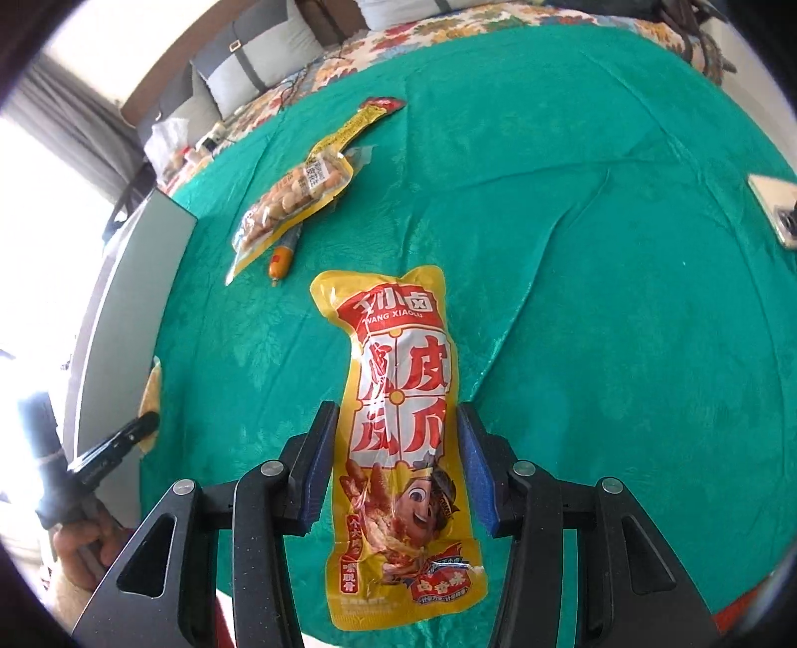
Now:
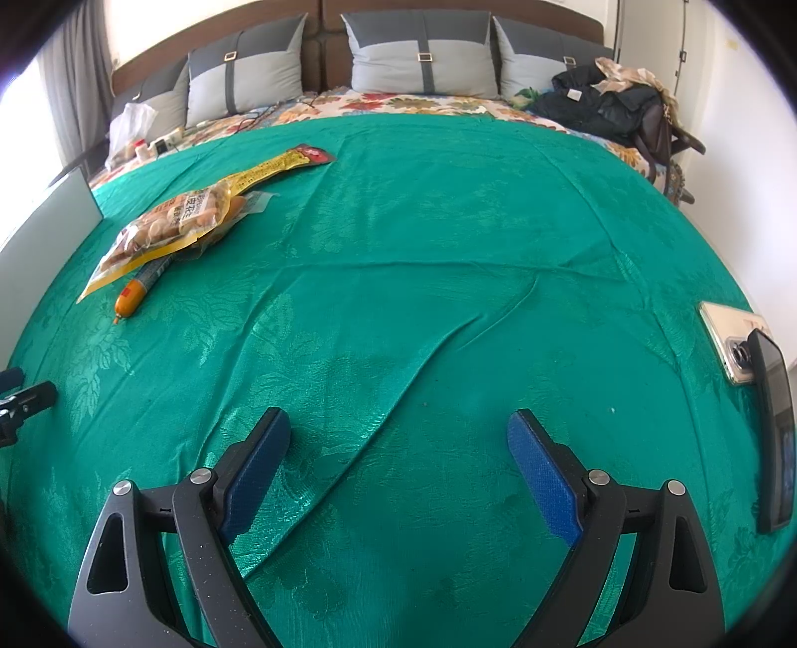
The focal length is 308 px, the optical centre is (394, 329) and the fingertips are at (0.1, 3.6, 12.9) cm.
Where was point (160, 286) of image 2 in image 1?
[302, 245]
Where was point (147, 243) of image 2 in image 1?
[283, 215]
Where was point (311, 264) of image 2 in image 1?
[436, 191]
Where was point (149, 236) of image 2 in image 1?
[284, 209]
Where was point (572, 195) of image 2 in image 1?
[619, 90]
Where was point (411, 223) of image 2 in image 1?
[500, 142]
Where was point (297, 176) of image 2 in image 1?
[381, 126]
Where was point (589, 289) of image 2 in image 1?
[650, 172]
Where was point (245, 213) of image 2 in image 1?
[358, 167]
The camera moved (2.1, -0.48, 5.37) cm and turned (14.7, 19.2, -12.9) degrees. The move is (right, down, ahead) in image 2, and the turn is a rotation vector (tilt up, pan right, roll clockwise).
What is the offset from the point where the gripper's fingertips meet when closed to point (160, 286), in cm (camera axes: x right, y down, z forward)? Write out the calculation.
In image 1: (302, 245)
Lens distortion: too large to triangulate
Depth by eye ~ 17.0 cm
Right of the camera ~ -16.6 cm
Down from the camera ~ -3.1 cm
From the fingertips = (right, down, depth) - fingertips = (-16.6, -3.1, 17.0) - (0.1, 3.6, 12.9) = (-16.7, -6.7, 4.1) cm
Would closing now pinch that exact spot? no
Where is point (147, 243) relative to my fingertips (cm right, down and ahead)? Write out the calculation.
In image 1: (283, 215)
Lens distortion: too large to triangulate
Depth by eye ~ 14.7 cm
Right of the camera ~ -16.2 cm
Down from the camera ~ -5.6 cm
From the fingertips = (right, down, depth) - fingertips = (-16.2, -5.6, 14.7) - (0.1, 3.6, 12.9) = (-16.3, -9.2, 1.8) cm
Would closing now pinch that exact spot? no
